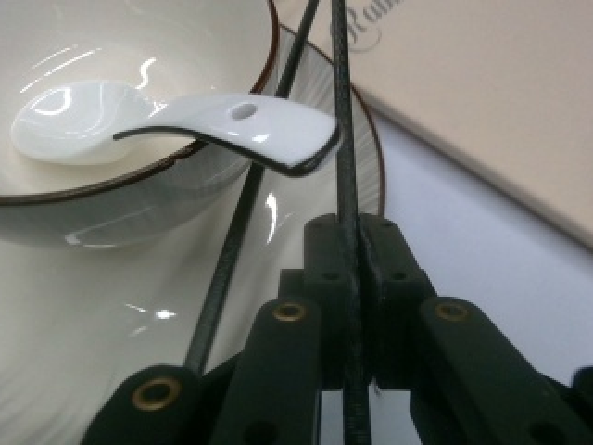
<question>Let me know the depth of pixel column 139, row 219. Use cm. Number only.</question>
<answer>10.4</answer>
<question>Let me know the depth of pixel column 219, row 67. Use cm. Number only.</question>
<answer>14.1</answer>
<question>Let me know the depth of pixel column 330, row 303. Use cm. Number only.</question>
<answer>7.7</answer>
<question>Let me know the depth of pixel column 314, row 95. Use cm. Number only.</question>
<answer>17.3</answer>
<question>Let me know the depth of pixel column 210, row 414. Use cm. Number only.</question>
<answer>6.2</answer>
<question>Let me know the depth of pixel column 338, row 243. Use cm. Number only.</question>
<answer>9.1</answer>
